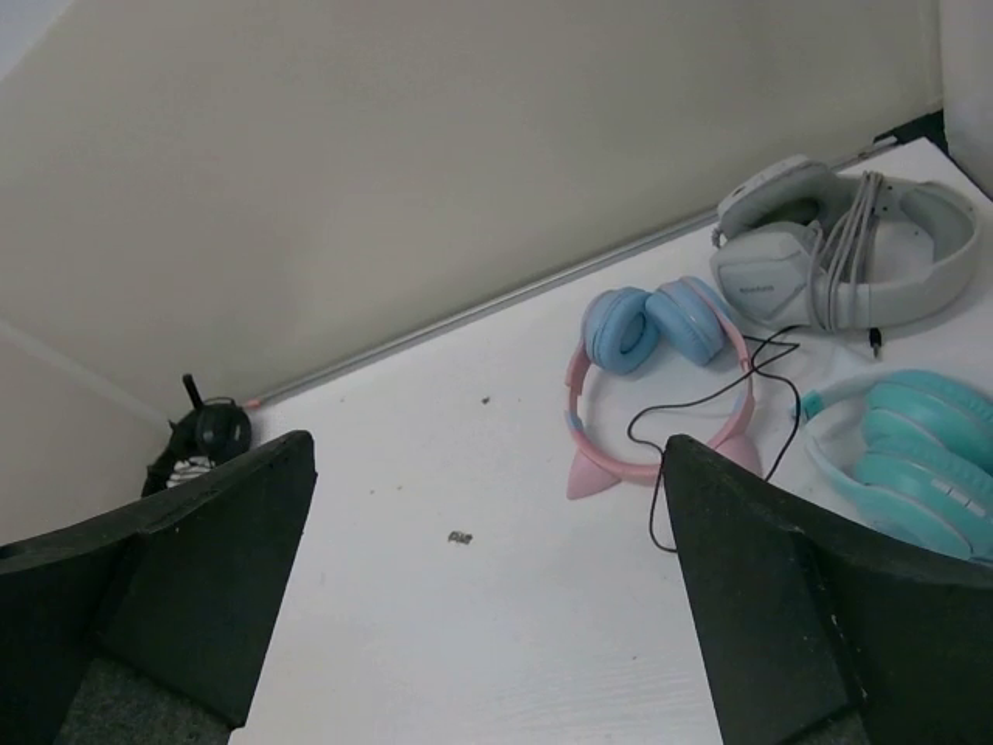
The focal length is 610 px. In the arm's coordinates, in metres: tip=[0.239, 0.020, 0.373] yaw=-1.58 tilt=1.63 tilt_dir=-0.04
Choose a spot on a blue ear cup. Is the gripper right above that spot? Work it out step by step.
Blue ear cup: at (919, 404)
Where the gripper would land: below the image
Error right in the image ≈ 0.147 m
Error up in the image ≈ 0.168 m
Image right, in the arm's axes = (cos(yaw), sin(yaw)) = (cos(-1.58), sin(-1.58)) = (-0.009, -1.000)
Image up, in the arm's axes = (-sin(yaw), cos(yaw)) = (1.000, -0.009)
Move = error right × image right + error up × image up = 0.147 × (-0.009, -1.000) + 0.168 × (1.000, -0.009) = (0.167, -0.149) m
New position = tip + move = (0.239, 0.020) + (0.167, -0.149) = (0.406, -0.129) m
Distance to move = √(0.167² + (-0.149)²) = 0.224 m
Lined up (within 0.02 m)? 0.224 ≥ 0.02, so no
